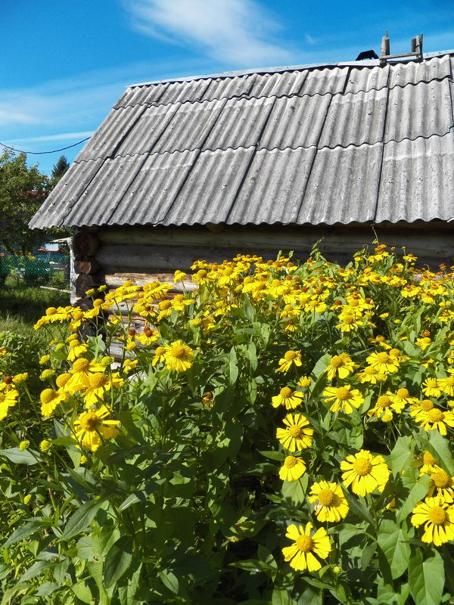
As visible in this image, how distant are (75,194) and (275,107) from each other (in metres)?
2.66

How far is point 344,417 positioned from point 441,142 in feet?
13.1

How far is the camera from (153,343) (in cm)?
204

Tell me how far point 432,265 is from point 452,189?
67 cm

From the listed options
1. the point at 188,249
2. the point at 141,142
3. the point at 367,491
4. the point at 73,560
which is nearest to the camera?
the point at 367,491

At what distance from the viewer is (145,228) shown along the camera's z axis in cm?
544

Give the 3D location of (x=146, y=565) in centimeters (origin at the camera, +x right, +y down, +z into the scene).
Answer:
(-23, 74, 137)

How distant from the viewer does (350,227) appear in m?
4.52

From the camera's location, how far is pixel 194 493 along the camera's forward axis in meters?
1.70

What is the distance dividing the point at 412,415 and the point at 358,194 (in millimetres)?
3459

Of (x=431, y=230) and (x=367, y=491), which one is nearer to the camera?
(x=367, y=491)

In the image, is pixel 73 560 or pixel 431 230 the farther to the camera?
pixel 431 230

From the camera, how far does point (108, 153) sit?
6367 mm

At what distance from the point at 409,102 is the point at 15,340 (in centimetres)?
472

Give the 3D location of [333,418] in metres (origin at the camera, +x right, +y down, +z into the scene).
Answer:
(0.34, 0.37, 1.56)

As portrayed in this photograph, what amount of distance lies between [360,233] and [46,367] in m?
2.98

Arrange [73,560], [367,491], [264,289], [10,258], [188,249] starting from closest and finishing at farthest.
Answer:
1. [367,491]
2. [73,560]
3. [264,289]
4. [188,249]
5. [10,258]

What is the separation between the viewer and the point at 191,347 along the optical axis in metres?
1.85

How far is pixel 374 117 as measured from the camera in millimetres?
5340

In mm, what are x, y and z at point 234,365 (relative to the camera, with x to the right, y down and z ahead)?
(28, 221, 1714)

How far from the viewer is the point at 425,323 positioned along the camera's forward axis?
8.22ft

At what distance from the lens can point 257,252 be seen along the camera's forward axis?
5004mm

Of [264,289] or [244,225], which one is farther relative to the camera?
[244,225]
